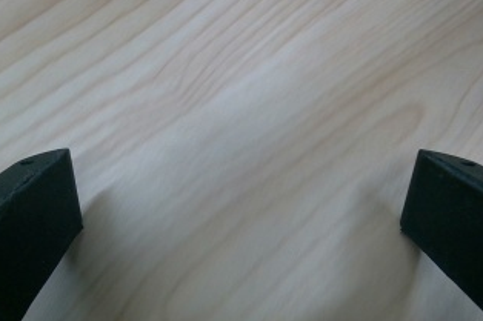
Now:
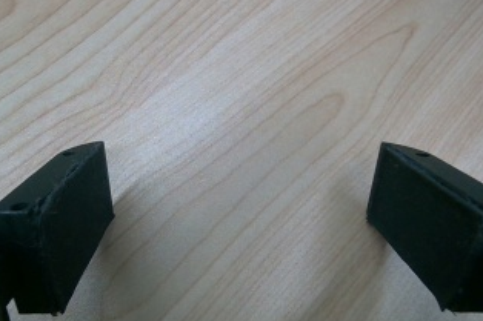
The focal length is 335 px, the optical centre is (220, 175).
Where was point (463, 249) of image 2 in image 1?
on the gripper
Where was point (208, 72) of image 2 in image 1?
[278, 72]
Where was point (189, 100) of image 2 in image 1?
[258, 101]
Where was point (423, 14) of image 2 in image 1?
out of view
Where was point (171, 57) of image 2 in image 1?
[239, 53]
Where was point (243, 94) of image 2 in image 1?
[315, 98]
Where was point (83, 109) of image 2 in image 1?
[145, 102]
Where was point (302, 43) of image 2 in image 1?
[379, 47]
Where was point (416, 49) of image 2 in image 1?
out of view
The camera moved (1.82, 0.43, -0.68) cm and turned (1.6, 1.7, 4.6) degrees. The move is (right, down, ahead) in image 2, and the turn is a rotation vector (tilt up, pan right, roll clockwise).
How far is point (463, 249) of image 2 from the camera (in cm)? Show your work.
Match in image 1: it moves with the camera, so can't triangulate
Depth by eye ≈ 6.5 cm
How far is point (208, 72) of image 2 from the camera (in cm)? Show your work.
Match in image 1: (278, 72)
Lens distortion: small
Without the rotation = (278, 72) rotated by (-1.6, -1.7, -4.6) degrees = (259, 79)
Shift in x = 259 − 208 = 51 px
Pixels from centre = 259 − 220 = 39 px
Depth = (focal length × move right − pixels from centre × move ahead) / shift = (335 × 1.82 − 39 × (-0.68)) / 51 = (609.7 − (-26.52)) / 51 = 636.22 / 51 = 12.5 cm
